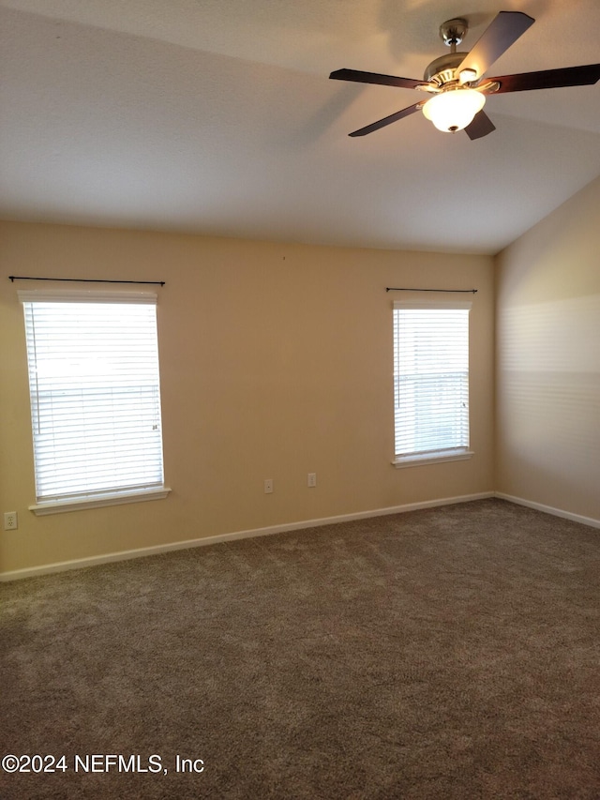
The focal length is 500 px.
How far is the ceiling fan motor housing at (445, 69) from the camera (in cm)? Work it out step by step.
Edge pixels: (424, 80), (467, 53)
Real size ≈ 18.9 cm
Size in pixels = √((467 − 424)² + (80 − 53)²) = 51 px
Distance from the camera = focal length × real size / size in pixels = 500 × 18.9 / 51 = 185.3 cm
